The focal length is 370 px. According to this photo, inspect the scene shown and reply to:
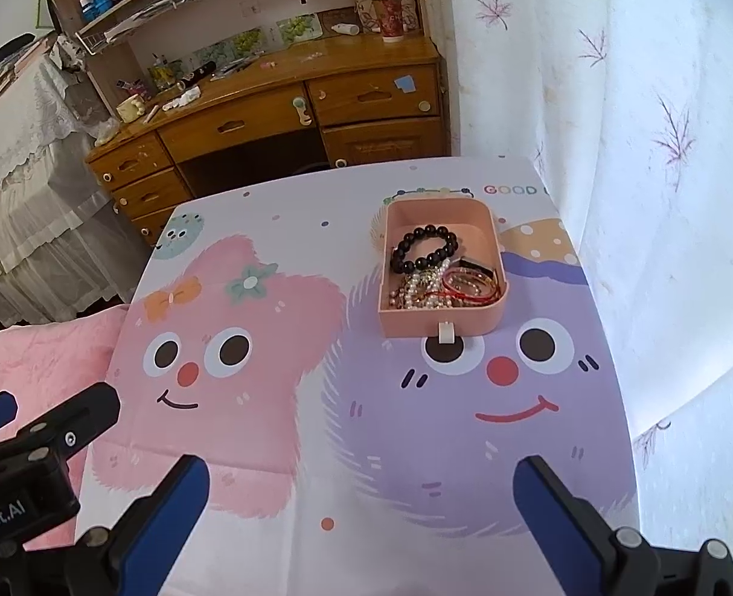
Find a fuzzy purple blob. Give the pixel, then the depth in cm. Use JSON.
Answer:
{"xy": [480, 388], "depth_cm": 34.4}

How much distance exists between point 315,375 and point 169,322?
0.250 m

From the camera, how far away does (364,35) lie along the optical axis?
103.7 centimetres

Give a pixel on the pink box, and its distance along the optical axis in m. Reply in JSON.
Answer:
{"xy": [439, 316], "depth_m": 0.357}

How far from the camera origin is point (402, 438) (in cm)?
32.8

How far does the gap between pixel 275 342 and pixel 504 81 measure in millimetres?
546

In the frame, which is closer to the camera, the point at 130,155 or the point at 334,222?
the point at 334,222

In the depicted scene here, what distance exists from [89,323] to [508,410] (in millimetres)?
899

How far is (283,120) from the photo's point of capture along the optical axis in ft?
3.105

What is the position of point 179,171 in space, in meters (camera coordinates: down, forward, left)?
(-0.441, 1.072, 0.614)

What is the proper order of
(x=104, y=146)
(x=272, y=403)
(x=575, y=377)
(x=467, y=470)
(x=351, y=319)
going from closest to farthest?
(x=467, y=470), (x=575, y=377), (x=272, y=403), (x=351, y=319), (x=104, y=146)

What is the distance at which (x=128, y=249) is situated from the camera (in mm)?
1316

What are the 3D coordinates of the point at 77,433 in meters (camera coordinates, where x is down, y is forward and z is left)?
(0.044, 0.095, 0.103)

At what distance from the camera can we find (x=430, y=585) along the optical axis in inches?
9.51

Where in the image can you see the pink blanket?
(28, 346)

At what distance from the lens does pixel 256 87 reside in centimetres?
85.5

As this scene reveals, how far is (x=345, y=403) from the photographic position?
36.0cm

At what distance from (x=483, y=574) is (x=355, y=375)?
23.5 cm

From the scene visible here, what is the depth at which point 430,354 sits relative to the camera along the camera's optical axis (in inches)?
14.82

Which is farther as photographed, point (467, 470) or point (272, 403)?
point (272, 403)
